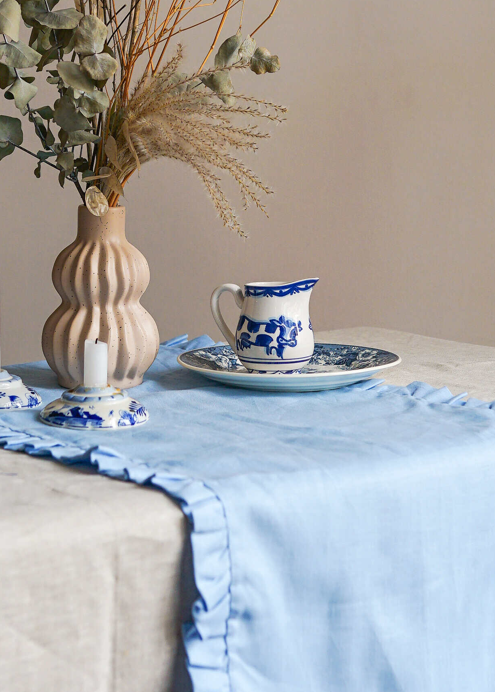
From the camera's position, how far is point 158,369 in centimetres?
133

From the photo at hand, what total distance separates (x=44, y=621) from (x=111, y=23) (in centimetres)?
73

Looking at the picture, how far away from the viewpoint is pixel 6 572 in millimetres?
685

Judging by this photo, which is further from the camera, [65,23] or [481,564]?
[65,23]

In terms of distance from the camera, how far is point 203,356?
1.32 metres

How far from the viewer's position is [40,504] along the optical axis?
74 cm

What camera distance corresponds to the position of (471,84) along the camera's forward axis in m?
2.69

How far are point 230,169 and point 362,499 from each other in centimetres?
43

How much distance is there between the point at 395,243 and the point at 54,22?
1.74m

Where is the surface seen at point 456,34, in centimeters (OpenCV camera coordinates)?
(51, -77, 267)

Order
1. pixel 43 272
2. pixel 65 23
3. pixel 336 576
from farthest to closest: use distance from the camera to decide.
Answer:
pixel 43 272, pixel 65 23, pixel 336 576

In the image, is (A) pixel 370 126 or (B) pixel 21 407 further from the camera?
(A) pixel 370 126

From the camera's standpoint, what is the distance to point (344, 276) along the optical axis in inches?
106

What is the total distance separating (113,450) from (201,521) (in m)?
0.15

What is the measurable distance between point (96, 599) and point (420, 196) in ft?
6.97

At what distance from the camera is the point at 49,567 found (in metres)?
0.70

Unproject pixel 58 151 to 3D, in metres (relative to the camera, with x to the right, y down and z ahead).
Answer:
(-0.20, -0.21, 1.16)

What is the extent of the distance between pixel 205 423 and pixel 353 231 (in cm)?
173

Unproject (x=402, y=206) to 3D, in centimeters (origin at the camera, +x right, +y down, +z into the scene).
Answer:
(38, -34, 270)

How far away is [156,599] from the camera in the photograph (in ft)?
2.45

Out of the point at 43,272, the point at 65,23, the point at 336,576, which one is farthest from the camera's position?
the point at 43,272

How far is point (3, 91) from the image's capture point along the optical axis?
2522mm

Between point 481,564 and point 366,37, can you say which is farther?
point 366,37
